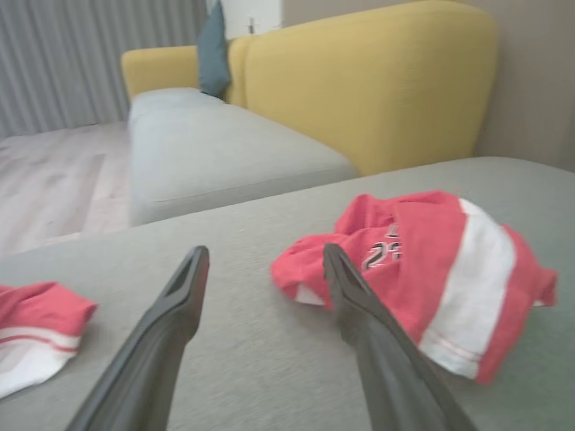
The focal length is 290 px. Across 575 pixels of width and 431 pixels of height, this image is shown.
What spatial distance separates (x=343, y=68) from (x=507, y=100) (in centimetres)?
41.3

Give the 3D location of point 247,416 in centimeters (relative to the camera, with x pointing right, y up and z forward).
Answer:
(-2.7, -13.7, 18.9)

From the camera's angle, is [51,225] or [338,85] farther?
[51,225]

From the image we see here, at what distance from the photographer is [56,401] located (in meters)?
0.19

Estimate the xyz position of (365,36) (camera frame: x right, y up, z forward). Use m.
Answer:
(0.190, 0.438, 0.743)

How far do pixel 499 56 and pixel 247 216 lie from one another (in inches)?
30.43

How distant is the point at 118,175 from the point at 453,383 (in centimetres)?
188.5

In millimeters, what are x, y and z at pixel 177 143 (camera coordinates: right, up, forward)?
(-319, 208, 837)

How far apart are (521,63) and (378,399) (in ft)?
3.05

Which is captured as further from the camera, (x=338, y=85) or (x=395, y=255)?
(x=338, y=85)

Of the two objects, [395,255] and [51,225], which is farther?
[51,225]

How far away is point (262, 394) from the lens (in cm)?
20.2

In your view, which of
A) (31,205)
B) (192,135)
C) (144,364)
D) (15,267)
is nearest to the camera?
(144,364)

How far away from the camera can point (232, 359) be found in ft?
0.73

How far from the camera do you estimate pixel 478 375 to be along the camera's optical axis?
0.20 m

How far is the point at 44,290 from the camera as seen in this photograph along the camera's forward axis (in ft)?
0.83

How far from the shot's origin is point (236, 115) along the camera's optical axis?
1251 mm

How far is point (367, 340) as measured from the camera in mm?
73

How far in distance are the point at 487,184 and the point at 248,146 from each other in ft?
1.74

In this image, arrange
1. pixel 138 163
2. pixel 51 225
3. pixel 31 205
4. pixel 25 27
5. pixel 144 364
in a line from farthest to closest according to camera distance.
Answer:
1. pixel 25 27
2. pixel 31 205
3. pixel 51 225
4. pixel 138 163
5. pixel 144 364

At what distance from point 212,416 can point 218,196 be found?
19.07 inches

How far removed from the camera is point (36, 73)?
2.72 meters

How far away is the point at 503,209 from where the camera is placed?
0.43 metres
